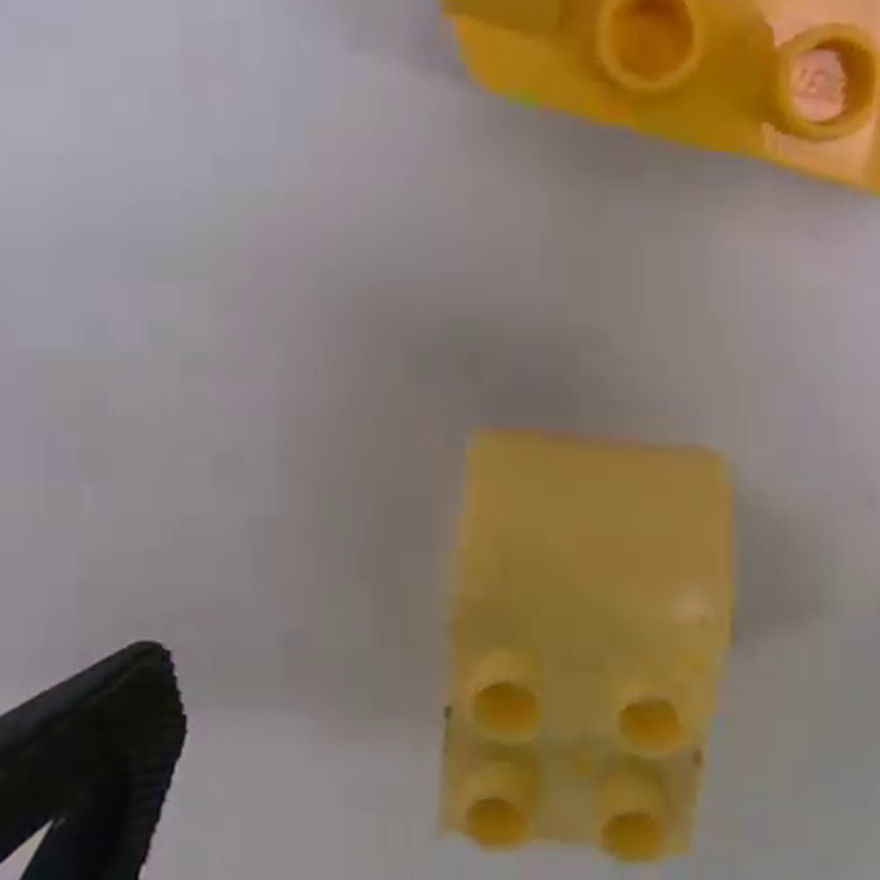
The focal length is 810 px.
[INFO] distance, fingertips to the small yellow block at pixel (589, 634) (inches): 0.5
